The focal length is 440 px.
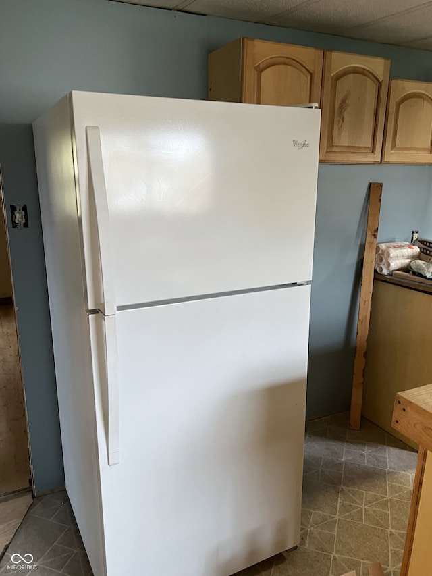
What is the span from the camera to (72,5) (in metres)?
1.76

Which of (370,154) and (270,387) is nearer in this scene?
(270,387)

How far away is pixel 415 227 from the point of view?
9.59ft

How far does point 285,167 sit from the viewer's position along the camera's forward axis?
57.9 inches

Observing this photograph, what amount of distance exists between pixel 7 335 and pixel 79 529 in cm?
288

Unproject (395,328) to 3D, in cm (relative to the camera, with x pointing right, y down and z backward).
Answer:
(108, 24, -264)

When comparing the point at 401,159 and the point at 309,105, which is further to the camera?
the point at 401,159

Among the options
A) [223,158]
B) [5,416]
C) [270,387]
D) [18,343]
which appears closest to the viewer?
[223,158]

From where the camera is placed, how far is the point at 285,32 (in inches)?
88.2

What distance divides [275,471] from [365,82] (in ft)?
6.22

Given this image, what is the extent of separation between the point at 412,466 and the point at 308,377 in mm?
740

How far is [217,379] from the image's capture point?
1502 millimetres

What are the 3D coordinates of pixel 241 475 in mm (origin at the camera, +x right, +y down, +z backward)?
(97, 699, -1638)

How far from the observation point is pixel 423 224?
296 centimetres

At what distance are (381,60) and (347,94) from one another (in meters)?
0.25

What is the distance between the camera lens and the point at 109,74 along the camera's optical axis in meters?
1.89

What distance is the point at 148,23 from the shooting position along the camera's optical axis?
1.91 meters

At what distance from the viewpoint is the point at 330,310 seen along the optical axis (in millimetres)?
2770

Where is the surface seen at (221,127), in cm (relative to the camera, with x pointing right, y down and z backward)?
(2, -49, -133)

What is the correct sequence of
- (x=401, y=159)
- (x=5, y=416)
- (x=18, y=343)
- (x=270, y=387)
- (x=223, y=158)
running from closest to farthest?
(x=223, y=158)
(x=270, y=387)
(x=18, y=343)
(x=401, y=159)
(x=5, y=416)

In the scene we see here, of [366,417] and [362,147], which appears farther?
[366,417]

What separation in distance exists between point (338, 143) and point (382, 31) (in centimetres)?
65

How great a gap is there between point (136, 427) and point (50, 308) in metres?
0.85
